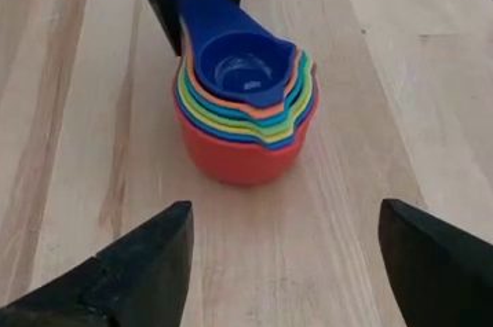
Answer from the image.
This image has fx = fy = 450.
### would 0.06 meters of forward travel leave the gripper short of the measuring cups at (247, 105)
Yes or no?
yes

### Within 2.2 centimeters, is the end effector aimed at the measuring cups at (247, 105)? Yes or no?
yes

